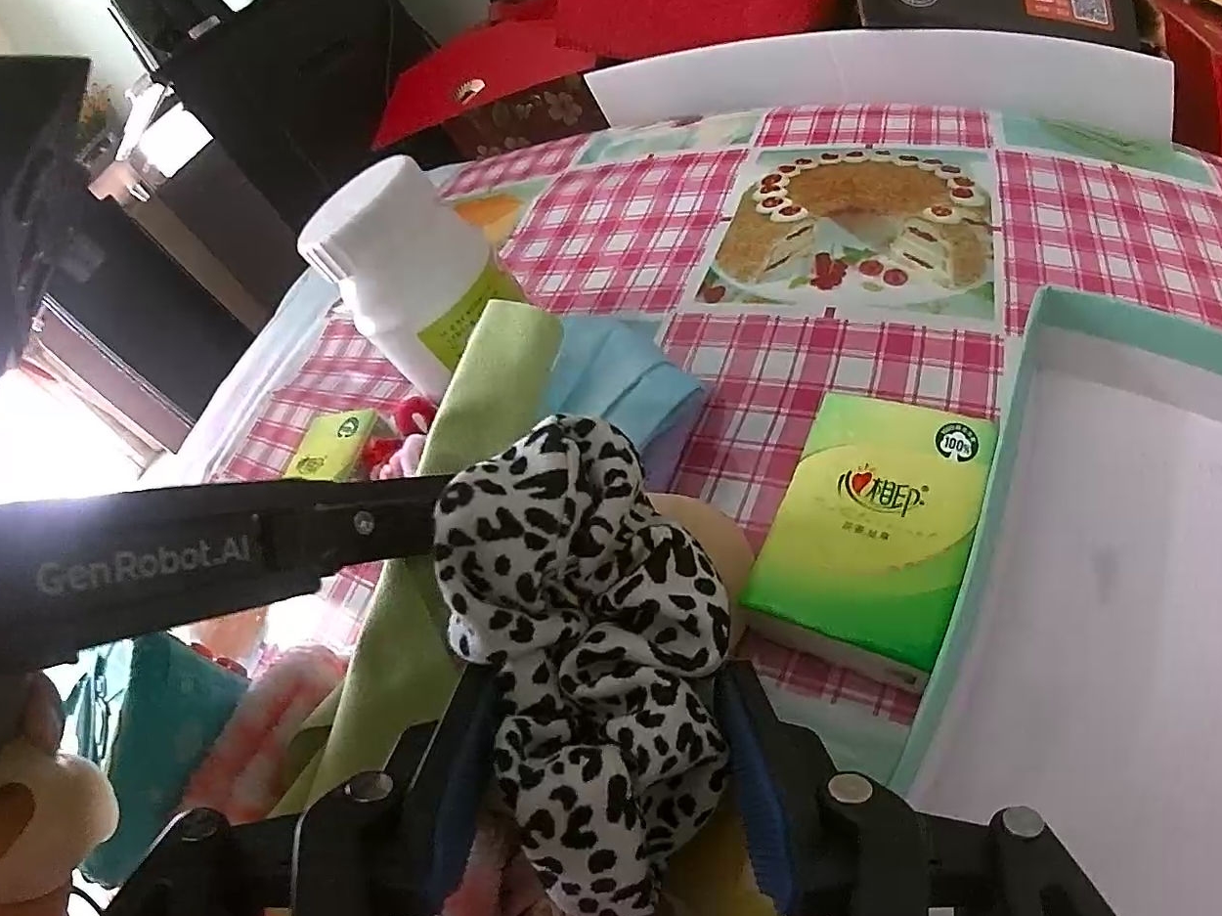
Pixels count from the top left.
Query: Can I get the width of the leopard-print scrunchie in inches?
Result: 1.8 in
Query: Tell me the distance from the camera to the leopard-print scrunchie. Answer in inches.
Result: 4.6 in
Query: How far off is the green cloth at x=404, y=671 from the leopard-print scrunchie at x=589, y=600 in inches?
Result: 1.9 in
